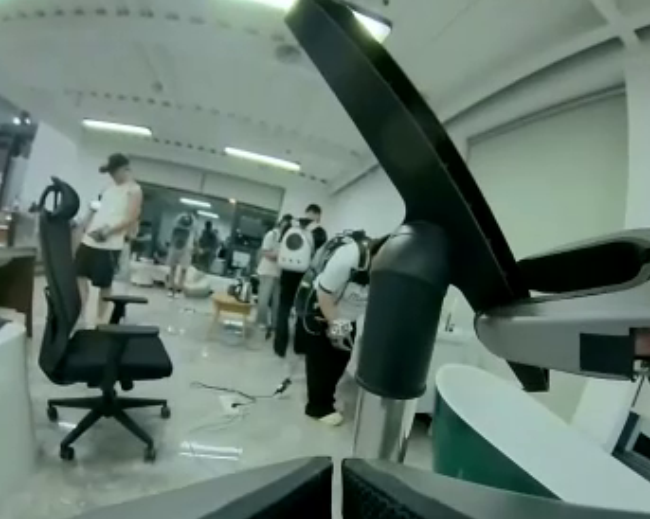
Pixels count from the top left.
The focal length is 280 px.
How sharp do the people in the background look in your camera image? Somewhat blurry, lacking fine detail
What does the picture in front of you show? A bright indoor room with a shiny floor, where several people are standing behind a black office chair and a large black and silver arm-like structure.
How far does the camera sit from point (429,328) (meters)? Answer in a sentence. Looking through the camera, point (429,328) is about 0.12m away.
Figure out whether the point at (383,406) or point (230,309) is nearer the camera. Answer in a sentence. Point (230,309) and the point at (383,406) differ in depth, and the closer of them is the point at (383,406).
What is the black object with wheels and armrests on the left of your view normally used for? Sitting on
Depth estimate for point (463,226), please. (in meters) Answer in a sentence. Point (463,226) has a depth from the camera of 0.13m.
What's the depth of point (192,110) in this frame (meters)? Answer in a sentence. From where the picture was taken, point (192,110) is about 4.03m away.
